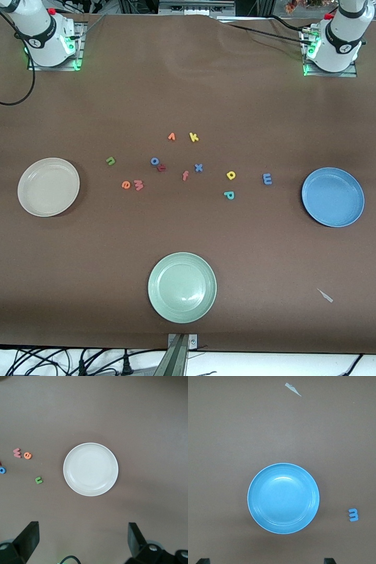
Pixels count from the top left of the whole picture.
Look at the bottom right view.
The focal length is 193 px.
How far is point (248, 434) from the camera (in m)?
0.540
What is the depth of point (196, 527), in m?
0.562
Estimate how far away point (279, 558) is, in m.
0.572
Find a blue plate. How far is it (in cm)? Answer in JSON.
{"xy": [284, 498], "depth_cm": 55.1}
